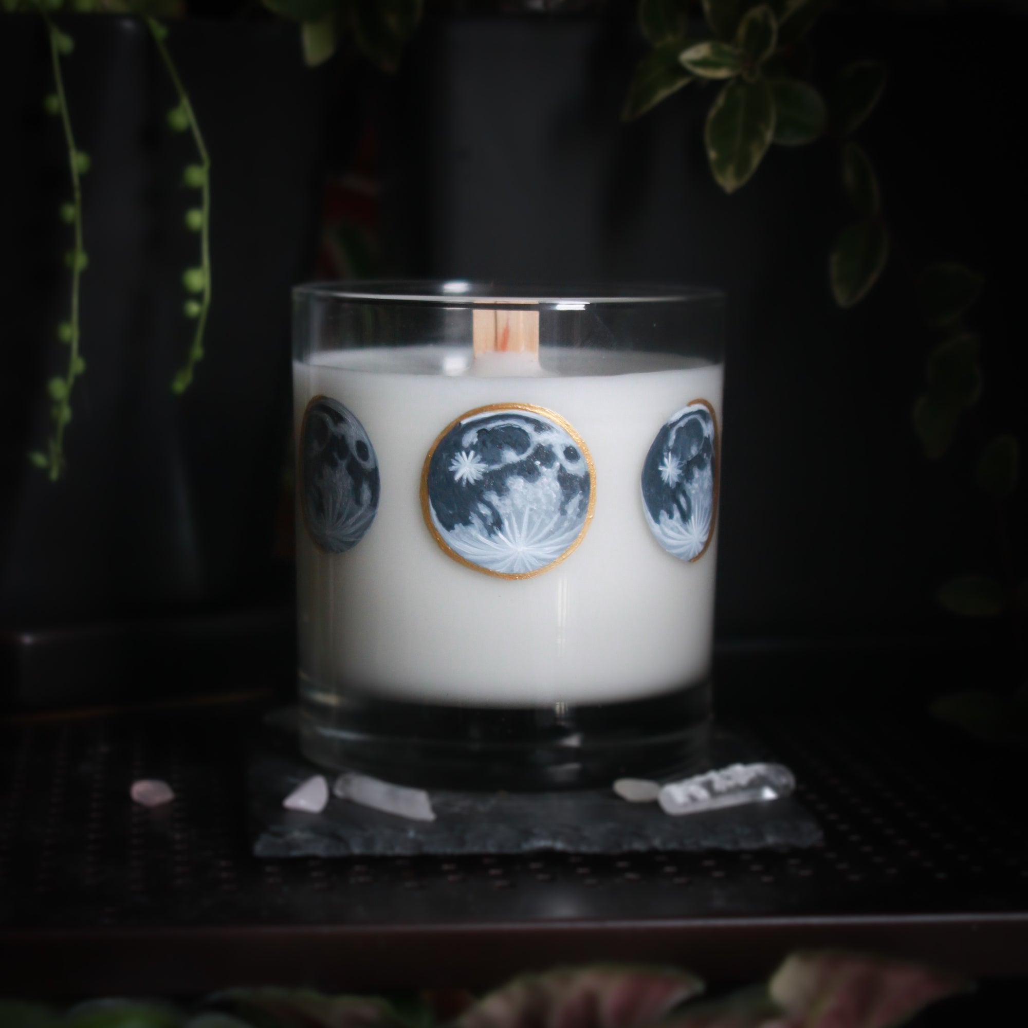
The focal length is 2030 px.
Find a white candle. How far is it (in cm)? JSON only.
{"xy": [490, 615], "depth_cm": 39.3}
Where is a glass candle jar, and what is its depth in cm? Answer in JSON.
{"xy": [507, 528], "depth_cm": 38.8}
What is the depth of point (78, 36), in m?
0.429
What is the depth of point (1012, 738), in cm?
43.6
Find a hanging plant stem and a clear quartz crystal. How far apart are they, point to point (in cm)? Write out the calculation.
Hanging plant stem: pixel (74, 261), depth ≈ 42.4 cm
Clear quartz crystal: pixel (727, 788), depth ≈ 39.6 cm
Offset across the image ≈ 17.1 cm
Depth offset = 42.4 - 39.6 = 2.8 cm
Total distance = sqrt(offset across the image^2 + depth offset^2) = sqrt(17.1^2 + 2.8^2) = 17.3 cm
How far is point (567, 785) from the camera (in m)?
0.401
